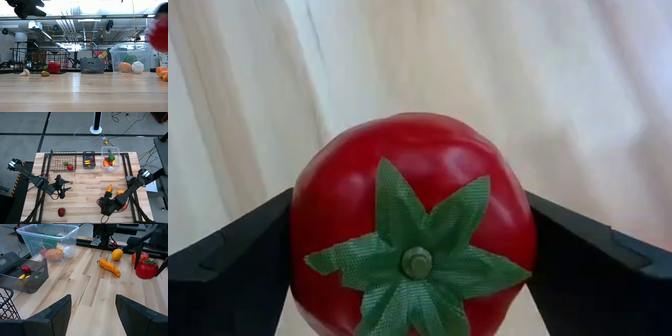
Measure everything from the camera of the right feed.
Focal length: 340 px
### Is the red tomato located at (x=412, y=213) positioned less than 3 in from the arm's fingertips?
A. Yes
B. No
A

